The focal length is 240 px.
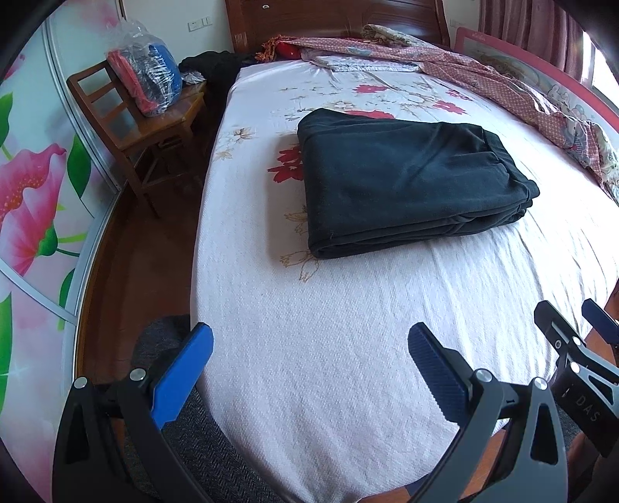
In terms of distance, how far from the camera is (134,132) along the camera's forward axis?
0.732m

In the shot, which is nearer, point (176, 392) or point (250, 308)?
point (176, 392)

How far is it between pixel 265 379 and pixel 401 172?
237 mm

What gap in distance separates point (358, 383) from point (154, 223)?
1251 mm

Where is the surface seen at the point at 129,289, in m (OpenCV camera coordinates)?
(-0.803, 0.132, 0.841)

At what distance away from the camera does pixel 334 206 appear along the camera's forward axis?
0.210 m

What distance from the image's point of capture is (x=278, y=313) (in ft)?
0.665

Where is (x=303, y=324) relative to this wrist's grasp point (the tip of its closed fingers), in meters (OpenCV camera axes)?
(-0.005, 0.019, 0.066)

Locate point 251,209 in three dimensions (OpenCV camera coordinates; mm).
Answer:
(-70, -61, 276)

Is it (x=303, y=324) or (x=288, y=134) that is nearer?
(x=303, y=324)

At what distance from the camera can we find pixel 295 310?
7.98 inches

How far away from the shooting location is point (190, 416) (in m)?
0.145

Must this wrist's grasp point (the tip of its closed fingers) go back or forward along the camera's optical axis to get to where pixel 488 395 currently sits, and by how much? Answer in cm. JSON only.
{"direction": "back", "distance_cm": 7.9}

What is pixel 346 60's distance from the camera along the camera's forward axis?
796 mm

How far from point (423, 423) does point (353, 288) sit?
13.5 centimetres

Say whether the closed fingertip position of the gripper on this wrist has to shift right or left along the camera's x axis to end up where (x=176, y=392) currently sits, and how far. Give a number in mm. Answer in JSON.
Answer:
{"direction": "left", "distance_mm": 50}

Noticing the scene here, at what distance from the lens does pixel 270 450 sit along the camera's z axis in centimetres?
13.7

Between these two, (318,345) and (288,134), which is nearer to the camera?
(318,345)

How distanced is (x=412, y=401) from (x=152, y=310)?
0.949 m

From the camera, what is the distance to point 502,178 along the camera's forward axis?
201 millimetres

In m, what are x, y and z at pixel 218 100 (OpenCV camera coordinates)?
(-0.526, -0.920, 1.076)

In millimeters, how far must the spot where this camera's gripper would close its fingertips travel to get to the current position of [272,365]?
76

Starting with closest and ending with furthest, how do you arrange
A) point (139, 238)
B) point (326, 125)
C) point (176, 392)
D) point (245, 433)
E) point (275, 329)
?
point (176, 392), point (245, 433), point (275, 329), point (326, 125), point (139, 238)

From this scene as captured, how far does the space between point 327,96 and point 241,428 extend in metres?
0.658

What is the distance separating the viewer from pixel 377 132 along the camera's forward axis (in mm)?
277

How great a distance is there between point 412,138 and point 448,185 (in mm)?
106

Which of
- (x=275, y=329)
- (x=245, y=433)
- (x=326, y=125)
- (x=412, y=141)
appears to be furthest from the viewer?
(x=326, y=125)
